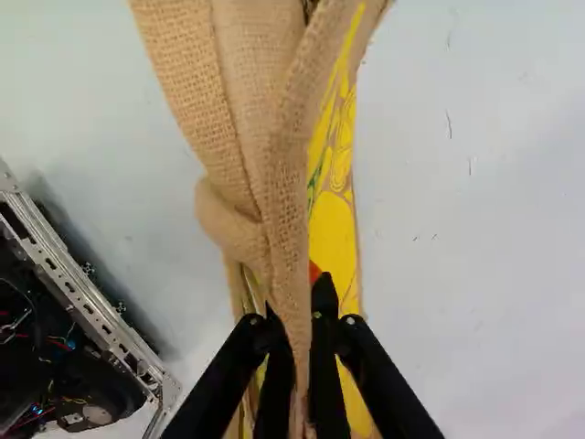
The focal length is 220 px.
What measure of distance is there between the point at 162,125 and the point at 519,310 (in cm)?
82.9

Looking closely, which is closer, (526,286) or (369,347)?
(369,347)

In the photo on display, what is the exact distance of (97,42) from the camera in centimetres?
31.9

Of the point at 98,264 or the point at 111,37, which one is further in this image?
the point at 98,264

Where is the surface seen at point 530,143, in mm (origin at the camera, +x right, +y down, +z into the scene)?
(402, -149, 369)

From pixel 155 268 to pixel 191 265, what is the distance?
7.6cm

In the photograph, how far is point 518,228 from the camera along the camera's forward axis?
0.42m

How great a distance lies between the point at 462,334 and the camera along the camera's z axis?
0.51 meters

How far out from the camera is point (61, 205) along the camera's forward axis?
1.328 feet

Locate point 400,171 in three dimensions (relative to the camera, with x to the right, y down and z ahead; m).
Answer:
(0.178, -0.101, 0.387)

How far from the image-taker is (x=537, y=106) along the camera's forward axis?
1.143 ft

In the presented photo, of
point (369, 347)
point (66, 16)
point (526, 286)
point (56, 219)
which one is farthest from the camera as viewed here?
point (526, 286)

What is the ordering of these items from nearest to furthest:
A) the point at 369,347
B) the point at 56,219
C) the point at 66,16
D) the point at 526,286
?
the point at 369,347, the point at 66,16, the point at 56,219, the point at 526,286

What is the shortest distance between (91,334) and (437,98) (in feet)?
2.42

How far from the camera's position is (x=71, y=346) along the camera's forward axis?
0.39 m

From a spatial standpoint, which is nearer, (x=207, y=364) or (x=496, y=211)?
(x=496, y=211)

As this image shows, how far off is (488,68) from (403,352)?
589 mm

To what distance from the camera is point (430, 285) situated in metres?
0.46

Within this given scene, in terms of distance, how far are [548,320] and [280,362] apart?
74.1cm

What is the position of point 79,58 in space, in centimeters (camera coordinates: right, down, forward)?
(-35.0, -26.8, 32.5)

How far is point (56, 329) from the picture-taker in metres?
0.37

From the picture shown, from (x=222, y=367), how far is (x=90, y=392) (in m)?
0.50

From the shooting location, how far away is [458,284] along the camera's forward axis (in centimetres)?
46.4
